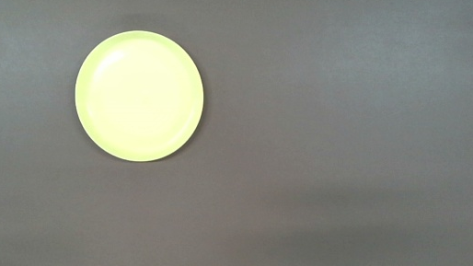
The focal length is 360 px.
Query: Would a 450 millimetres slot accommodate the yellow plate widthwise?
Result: Yes
